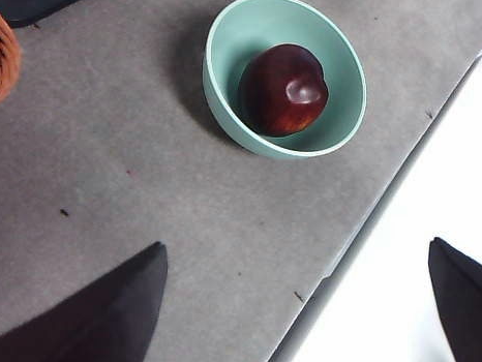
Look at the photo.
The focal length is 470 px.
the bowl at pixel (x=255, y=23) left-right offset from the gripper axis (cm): 3.3 to the left
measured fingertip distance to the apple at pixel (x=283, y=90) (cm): 19.9
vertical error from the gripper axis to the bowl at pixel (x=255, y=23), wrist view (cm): 3.1 up
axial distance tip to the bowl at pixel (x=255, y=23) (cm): 24.9
